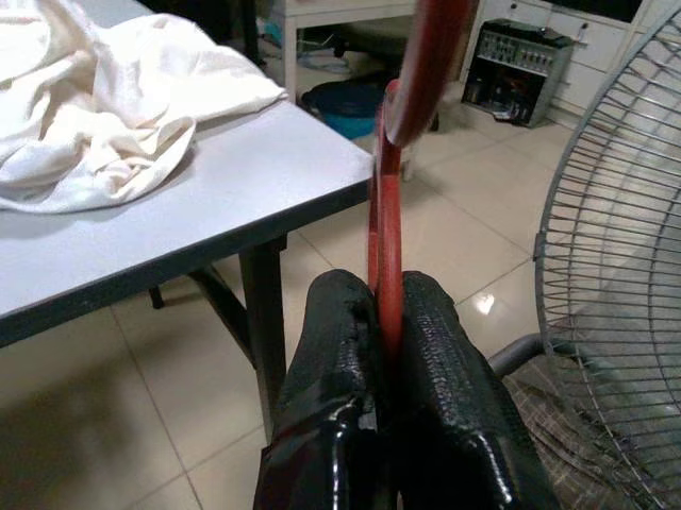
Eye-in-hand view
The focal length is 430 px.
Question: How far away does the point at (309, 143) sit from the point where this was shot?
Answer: Around 11.8 in

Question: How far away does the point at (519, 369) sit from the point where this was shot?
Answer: Around 19.8 in

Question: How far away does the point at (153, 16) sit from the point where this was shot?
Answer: Around 13.5 in

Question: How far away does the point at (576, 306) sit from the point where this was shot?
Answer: Around 12.8 in

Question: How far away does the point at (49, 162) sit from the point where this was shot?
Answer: Around 8.4 in

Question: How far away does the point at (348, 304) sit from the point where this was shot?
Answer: Around 2.8 in

